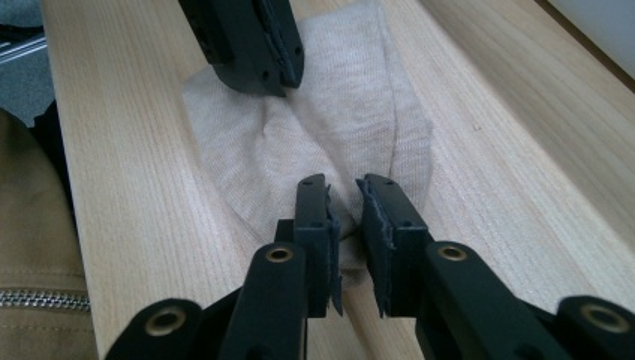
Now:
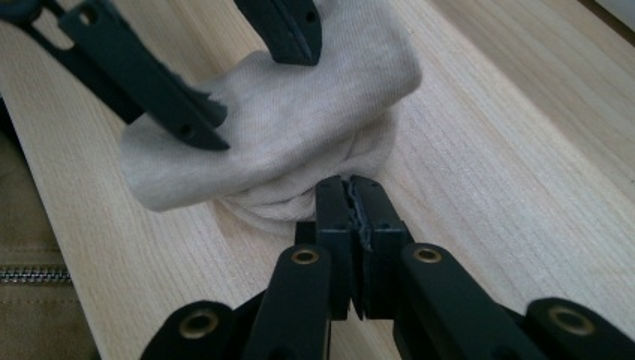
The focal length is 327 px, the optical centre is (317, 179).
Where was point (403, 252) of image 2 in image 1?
on the gripper
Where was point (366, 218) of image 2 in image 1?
on the gripper
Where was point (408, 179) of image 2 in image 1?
hidden
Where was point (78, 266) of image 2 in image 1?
[102, 306]
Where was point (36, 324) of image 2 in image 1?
[48, 353]
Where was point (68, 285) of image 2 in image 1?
[84, 314]
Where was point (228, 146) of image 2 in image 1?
moved
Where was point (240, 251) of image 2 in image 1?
hidden
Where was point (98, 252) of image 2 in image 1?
[123, 295]
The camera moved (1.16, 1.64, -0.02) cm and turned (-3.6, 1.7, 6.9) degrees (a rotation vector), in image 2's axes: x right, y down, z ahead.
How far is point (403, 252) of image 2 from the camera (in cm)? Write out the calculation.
In image 1: it moves with the camera, so can't triangulate
Estimated depth ≈ 6.0 cm
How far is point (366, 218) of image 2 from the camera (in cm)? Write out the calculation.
In image 1: it moves with the camera, so can't triangulate
Estimated depth ≈ 6.8 cm
